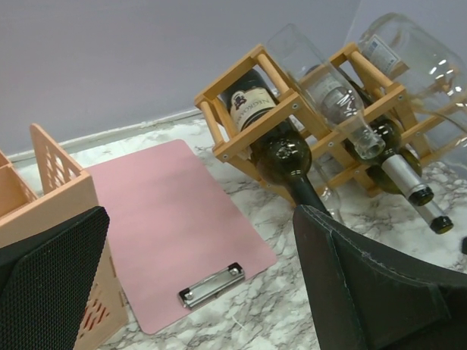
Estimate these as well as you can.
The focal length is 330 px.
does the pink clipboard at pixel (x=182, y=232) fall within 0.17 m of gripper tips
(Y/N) N
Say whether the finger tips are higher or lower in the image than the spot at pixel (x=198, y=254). higher
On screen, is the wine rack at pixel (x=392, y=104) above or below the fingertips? above
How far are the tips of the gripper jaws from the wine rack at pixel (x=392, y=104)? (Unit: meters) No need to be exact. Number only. 0.38
